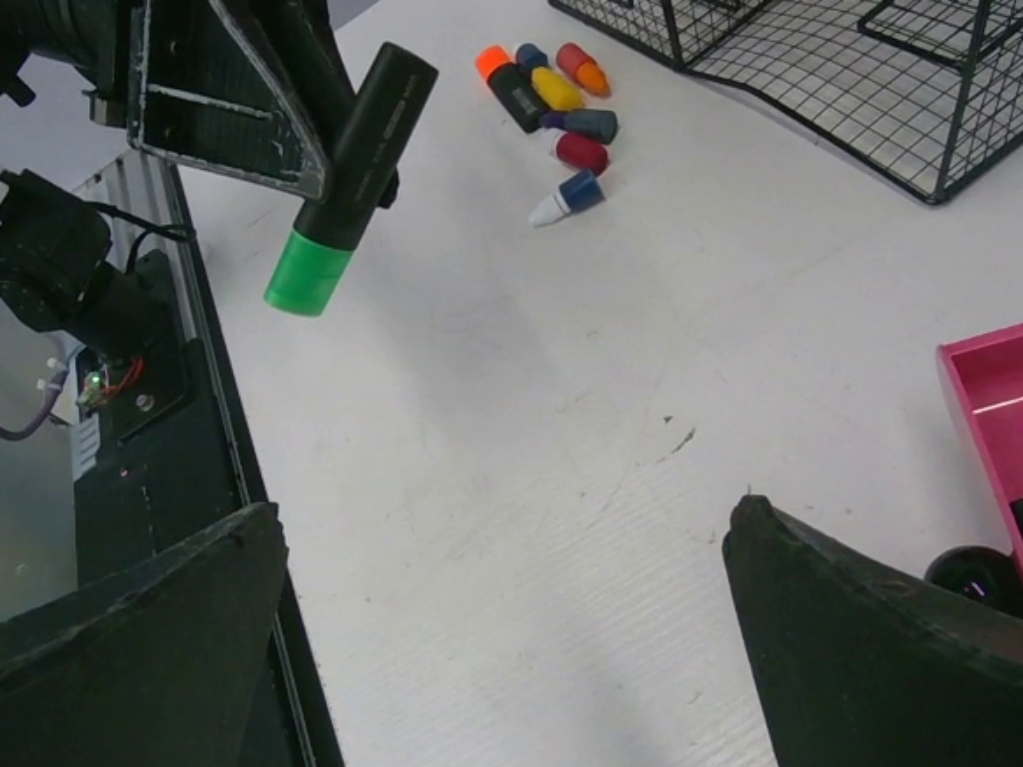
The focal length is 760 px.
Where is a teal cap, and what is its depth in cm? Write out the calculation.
Position in the image: (311, 264)
Opposite edges: (278, 265), (333, 287)
Size in pixels = √((333 - 278)² + (287 - 265)²) = 59 px
Physical size ≈ 2.2 cm
Distance = focal length × physical size / size in pixels = 760 × 2.2 / 59 = 28.3 cm
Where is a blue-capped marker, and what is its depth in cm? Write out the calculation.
Position in the image: (574, 197)
Opposite edges: (530, 214), (597, 183)
Size in pixels = √((597 - 530)² + (214 - 183)²) = 74 px
Physical size ≈ 4.8 cm
Distance = focal length × physical size / size in pixels = 760 × 4.8 / 74 = 49.3 cm
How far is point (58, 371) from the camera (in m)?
0.652
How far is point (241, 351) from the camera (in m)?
0.568
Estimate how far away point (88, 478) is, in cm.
56.5
